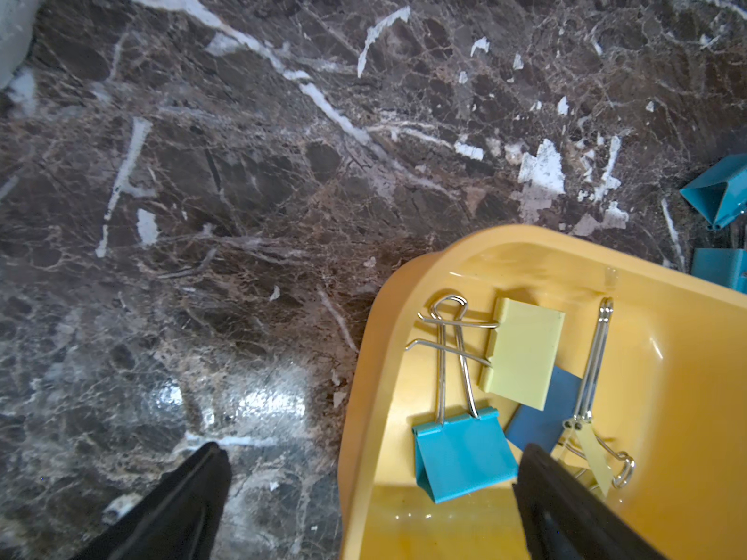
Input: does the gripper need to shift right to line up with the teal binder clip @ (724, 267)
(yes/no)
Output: Yes.
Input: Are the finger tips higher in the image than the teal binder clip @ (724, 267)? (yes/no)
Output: No.
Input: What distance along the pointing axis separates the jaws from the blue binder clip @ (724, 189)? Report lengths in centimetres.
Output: Roughly 15.4 centimetres.
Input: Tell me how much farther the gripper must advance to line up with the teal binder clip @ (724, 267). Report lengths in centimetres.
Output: About 13.4 centimetres, forward only.
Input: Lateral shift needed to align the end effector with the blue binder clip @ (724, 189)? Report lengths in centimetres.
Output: For the blue binder clip @ (724, 189): 23.8 centimetres right.
